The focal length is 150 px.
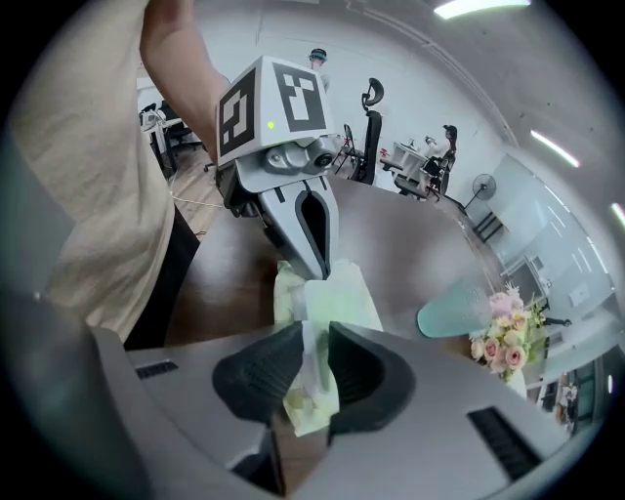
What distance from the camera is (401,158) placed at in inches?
107.40

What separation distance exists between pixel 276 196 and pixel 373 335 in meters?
0.12

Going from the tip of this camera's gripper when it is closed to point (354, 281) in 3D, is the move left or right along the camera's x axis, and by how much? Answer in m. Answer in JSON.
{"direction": "right", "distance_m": 0.052}

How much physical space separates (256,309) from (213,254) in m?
0.11

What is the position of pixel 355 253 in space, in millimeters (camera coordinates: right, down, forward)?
(73, 6, 268)

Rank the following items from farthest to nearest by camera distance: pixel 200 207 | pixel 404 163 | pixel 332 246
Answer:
pixel 404 163, pixel 200 207, pixel 332 246

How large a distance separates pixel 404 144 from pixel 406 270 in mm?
3671

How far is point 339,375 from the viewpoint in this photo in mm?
84

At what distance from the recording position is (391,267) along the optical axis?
0.876 feet

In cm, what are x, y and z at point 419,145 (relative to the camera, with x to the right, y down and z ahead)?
(230.1, -236.2, 247.6)

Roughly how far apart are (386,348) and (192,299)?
0.22 m

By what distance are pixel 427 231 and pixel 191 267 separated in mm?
571

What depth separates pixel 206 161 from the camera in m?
1.81

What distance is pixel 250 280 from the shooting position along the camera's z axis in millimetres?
194

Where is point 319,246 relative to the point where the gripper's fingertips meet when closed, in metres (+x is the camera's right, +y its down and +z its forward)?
(0.010, -0.057, 0.055)

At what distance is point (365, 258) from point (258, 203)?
20.9cm

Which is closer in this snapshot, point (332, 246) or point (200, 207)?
point (332, 246)

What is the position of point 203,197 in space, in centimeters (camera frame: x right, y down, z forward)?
(-123.2, -57.0, 131.7)

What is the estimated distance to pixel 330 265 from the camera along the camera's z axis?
0.522ft

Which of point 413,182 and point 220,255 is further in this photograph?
point 413,182

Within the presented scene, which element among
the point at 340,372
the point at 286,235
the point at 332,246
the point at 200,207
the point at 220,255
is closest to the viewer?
the point at 340,372

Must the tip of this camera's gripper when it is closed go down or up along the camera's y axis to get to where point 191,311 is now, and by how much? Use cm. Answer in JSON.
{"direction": "down", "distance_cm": 2.6}

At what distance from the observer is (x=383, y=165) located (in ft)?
4.00

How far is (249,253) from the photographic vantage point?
0.22 metres

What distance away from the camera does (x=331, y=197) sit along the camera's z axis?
166 millimetres

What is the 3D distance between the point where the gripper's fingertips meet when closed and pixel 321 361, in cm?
4.5

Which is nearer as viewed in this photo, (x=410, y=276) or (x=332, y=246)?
(x=332, y=246)
